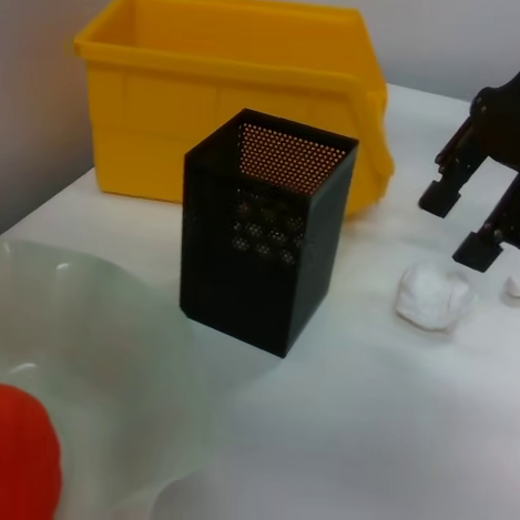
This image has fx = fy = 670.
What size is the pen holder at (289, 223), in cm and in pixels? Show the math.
True span ≈ 12.8 cm
Opposite edges: (233, 335), (279, 118)
Apparent span = sqrt((279 - 233)^2 + (335 - 118)^2) = 222 px
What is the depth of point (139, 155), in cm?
49.3
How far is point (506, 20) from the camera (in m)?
0.691
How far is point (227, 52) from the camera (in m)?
0.552
